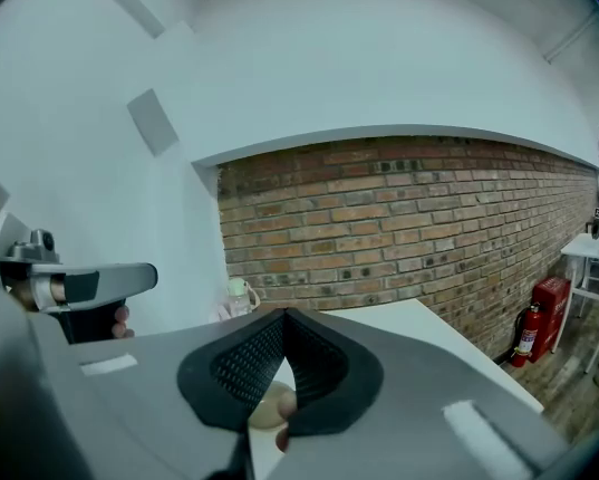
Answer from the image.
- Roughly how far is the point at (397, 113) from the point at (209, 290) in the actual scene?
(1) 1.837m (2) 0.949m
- (2) 0.949m
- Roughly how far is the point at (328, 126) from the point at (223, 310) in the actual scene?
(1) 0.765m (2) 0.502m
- (1) 0.765m
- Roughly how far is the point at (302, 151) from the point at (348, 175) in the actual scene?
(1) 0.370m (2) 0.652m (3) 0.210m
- (3) 0.210m
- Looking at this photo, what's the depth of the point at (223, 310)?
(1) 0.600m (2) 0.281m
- (1) 0.600m
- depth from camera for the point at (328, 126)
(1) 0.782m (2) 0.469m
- (2) 0.469m
